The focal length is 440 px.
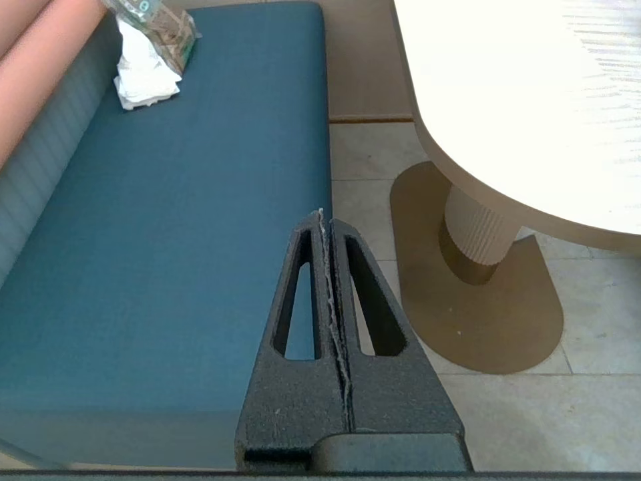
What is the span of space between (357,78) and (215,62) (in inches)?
24.93

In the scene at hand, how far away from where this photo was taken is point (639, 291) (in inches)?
45.61

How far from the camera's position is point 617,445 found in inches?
36.61

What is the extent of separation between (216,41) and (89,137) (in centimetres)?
43.5

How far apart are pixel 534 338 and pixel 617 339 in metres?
0.190

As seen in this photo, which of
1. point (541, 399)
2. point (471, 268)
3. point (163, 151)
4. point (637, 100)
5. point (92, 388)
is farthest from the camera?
point (471, 268)

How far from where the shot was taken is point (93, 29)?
855mm

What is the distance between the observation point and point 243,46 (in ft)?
3.544

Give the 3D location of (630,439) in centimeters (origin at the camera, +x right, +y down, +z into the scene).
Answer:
(63.3, 41.0, 93.8)

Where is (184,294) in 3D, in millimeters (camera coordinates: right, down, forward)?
(-199, 78, 620)

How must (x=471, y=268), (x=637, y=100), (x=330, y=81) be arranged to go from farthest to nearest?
(x=330, y=81) → (x=471, y=268) → (x=637, y=100)

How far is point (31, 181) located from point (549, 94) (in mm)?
773

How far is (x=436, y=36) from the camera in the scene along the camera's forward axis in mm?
503

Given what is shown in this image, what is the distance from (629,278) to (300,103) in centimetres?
95.6

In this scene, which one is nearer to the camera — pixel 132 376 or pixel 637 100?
pixel 637 100

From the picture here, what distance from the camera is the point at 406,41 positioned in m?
0.495

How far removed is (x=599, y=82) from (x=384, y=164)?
3.609ft

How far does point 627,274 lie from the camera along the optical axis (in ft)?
3.905

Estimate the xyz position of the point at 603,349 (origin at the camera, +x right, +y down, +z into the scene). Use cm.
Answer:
(65.4, 25.3, 106.0)

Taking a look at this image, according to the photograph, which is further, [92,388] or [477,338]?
[477,338]

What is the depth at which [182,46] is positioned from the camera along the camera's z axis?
39.86 inches

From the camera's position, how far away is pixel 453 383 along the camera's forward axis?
1006mm

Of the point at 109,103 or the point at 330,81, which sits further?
the point at 330,81
